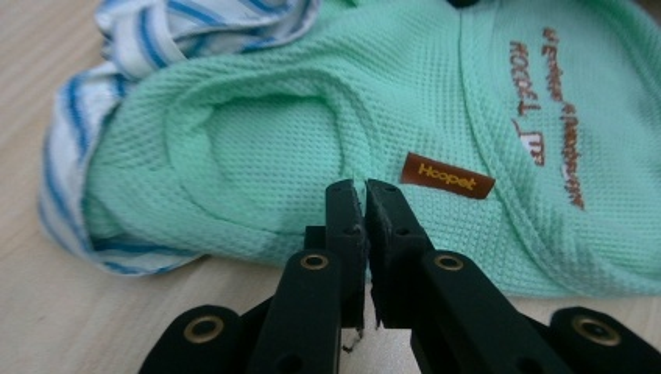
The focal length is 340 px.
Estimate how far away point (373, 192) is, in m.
0.09
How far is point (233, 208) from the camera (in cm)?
9.8
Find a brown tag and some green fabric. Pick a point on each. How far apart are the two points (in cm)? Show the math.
Brown tag: pixel (426, 172), depth ≈ 10.7 cm
Green fabric: pixel (243, 128), depth ≈ 10.9 cm
Difference across the image ≈ 6.0 cm
Depth difference = 10.9 − 10.7 = 0.2 cm
Total distance = √(difference across the image² + depth difference²) = √(6.0² + 0.2²) = 6.0 cm
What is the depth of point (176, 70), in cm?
9.7
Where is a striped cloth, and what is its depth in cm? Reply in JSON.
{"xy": [159, 33], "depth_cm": 9.7}
